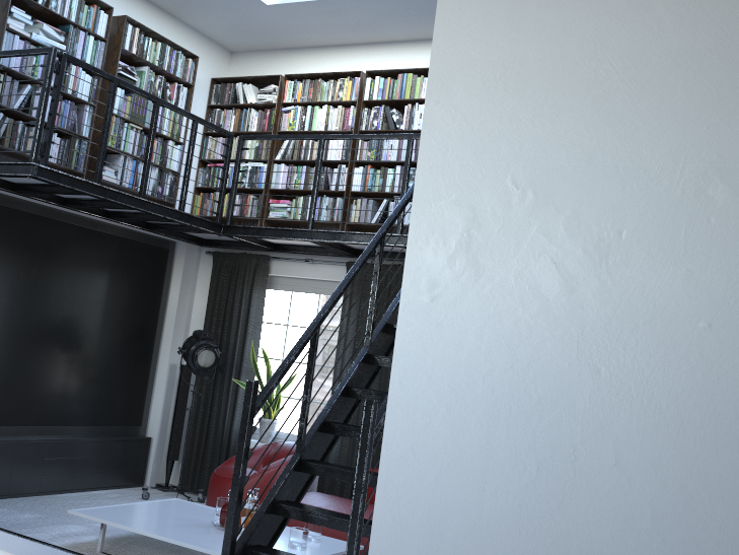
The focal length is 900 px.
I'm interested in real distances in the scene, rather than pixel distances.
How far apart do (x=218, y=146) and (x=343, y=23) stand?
181 centimetres

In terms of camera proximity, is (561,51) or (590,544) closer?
(590,544)

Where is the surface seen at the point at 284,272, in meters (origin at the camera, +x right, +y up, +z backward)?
(-0.83, 0.05, -8.71)

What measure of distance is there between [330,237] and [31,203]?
2506 millimetres

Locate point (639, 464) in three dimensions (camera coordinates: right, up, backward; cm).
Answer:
(76, -52, -260)

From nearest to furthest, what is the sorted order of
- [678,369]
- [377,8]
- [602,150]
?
[678,369] < [602,150] < [377,8]

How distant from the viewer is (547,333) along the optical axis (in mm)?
2769

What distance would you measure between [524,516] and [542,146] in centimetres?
113

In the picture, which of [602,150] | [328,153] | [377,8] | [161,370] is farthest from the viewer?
[161,370]

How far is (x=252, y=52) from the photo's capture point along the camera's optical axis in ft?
30.4

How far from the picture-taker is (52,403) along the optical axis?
7708mm

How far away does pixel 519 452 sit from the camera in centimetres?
276

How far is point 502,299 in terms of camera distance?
2848 mm

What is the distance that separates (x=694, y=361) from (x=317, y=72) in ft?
22.5

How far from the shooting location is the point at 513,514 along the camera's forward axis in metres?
2.74

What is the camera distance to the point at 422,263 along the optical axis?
2.99 meters

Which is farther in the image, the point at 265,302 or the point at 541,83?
the point at 265,302

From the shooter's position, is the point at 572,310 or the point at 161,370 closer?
the point at 572,310

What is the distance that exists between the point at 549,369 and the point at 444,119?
2.96 feet

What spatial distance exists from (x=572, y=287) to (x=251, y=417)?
1579mm

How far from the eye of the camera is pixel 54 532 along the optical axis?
6.37 m

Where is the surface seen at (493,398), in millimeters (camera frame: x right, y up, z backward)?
(380, -371, -2817)

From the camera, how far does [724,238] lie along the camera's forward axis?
2.58 meters
